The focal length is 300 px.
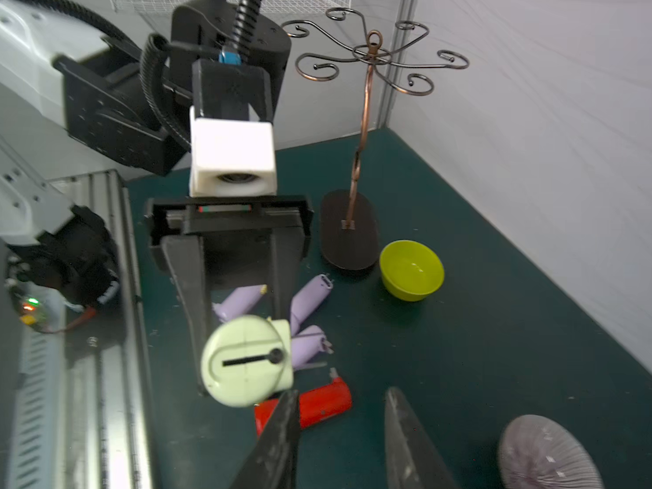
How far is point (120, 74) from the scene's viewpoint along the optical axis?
0.725ft

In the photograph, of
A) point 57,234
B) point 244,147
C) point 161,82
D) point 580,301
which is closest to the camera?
point 244,147

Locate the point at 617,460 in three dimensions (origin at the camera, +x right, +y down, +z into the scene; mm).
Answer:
(409, 283, 403)

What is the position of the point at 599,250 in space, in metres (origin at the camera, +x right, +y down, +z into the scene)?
(0.509, 0.010, 0.529)

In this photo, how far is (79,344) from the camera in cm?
43.5

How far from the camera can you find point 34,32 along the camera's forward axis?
0.685ft

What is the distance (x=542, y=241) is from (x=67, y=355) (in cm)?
85.4

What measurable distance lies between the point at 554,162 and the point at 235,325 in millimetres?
671

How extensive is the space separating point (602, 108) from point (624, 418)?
46.4 centimetres

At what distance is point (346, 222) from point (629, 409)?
1.771ft

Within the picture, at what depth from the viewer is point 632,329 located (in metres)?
0.52

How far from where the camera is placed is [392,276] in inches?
21.83

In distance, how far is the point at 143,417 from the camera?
1.269ft

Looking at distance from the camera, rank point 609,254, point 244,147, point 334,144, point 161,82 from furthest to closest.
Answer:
1. point 334,144
2. point 609,254
3. point 161,82
4. point 244,147

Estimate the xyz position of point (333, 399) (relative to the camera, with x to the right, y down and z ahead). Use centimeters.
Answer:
(1.2, 19.1, 39.6)

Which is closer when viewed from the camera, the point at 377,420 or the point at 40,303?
the point at 377,420

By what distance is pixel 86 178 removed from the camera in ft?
2.13

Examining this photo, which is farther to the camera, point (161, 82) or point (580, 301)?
point (580, 301)

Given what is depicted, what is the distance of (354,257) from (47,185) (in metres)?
0.45

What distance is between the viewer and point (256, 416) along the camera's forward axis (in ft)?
1.23

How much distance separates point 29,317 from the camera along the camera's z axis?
43.6 cm

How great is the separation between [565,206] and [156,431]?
759 millimetres

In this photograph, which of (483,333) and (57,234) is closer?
(57,234)
